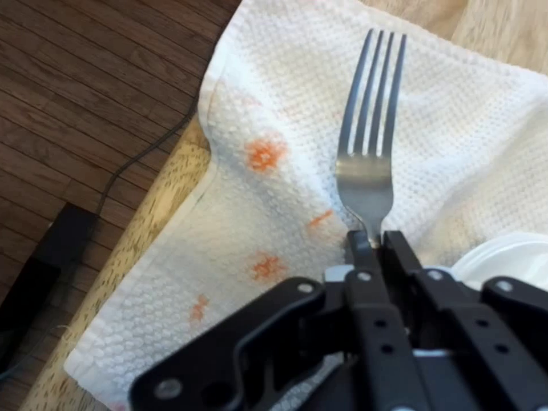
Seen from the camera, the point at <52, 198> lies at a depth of 1.101 m.
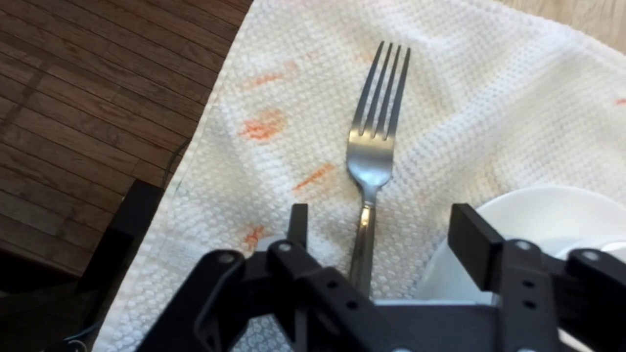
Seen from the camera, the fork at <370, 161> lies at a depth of 0.196 m.
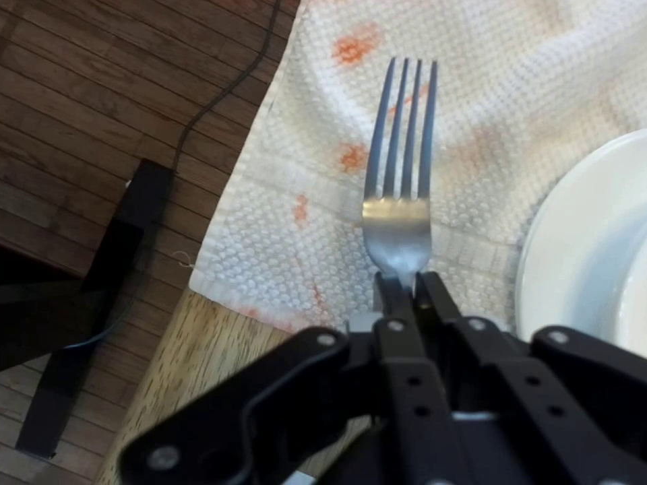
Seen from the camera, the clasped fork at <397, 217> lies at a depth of 0.192 m.
